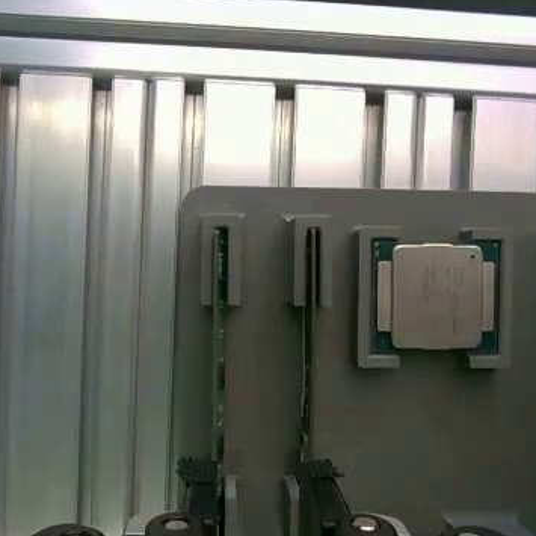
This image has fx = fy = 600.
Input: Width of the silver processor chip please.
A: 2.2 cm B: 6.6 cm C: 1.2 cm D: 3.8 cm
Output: D
